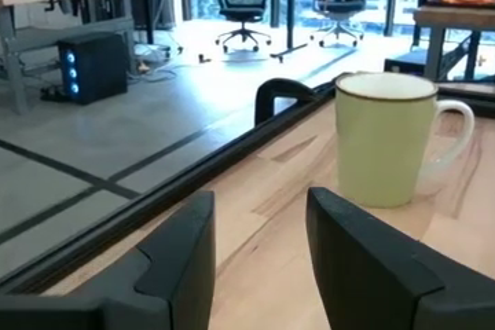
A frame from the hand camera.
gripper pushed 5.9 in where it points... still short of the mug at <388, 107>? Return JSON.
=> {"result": true}
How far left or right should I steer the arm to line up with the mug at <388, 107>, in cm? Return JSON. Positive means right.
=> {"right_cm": 14.1}
